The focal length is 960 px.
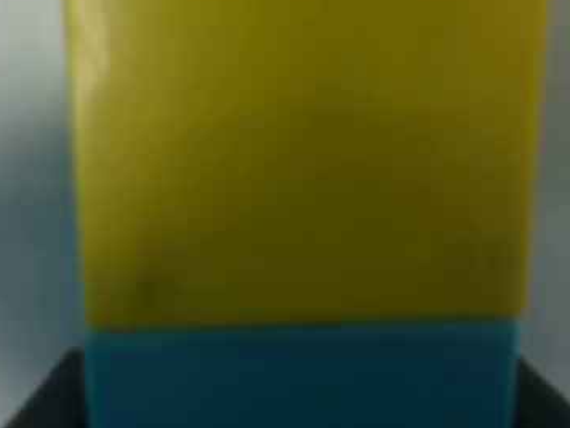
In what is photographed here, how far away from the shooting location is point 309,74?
8.6 centimetres

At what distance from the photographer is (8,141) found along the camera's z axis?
117mm

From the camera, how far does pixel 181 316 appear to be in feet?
0.305

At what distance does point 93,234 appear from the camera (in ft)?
0.295

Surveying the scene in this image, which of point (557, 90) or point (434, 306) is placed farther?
point (557, 90)

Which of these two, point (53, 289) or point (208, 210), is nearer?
point (208, 210)

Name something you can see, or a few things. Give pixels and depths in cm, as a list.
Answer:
- yellow block (303, 90): 8.7 cm
- blue block (303, 427): 9.7 cm

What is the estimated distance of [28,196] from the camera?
120mm

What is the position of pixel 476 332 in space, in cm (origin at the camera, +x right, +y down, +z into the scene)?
(1.8, 1.1, 9.5)

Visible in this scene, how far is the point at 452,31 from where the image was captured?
86 mm

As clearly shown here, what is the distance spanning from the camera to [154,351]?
0.094 m

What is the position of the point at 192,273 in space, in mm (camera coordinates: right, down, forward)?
(-9, 6, 92)

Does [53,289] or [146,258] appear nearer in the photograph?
[146,258]

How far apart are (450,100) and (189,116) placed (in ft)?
0.078

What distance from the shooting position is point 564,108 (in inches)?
4.67

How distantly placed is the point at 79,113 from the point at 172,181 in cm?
1.1
